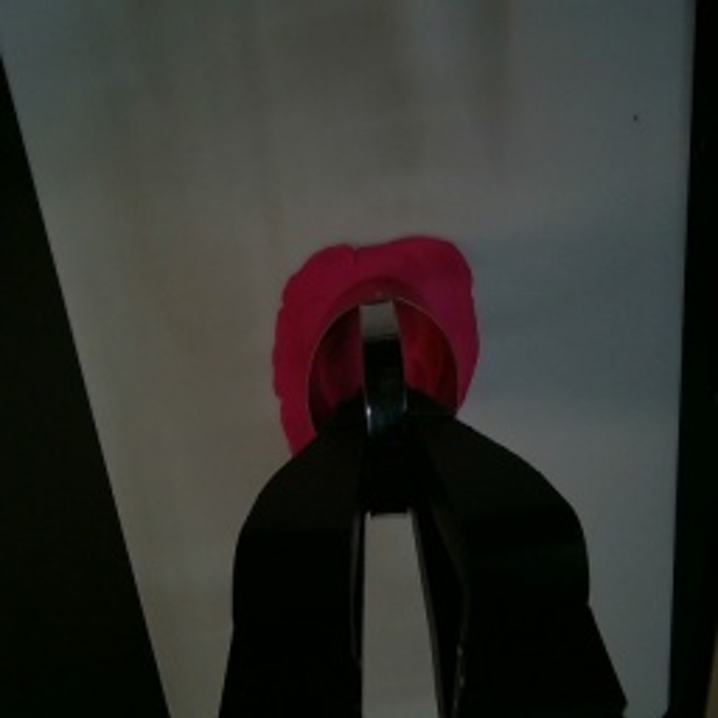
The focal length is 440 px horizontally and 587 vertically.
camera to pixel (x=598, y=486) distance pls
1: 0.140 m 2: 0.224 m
2
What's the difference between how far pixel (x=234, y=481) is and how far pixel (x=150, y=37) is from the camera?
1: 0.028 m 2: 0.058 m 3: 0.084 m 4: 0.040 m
4
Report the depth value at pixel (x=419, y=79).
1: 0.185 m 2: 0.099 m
1
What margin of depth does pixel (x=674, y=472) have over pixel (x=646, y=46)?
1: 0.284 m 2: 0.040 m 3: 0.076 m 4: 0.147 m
2
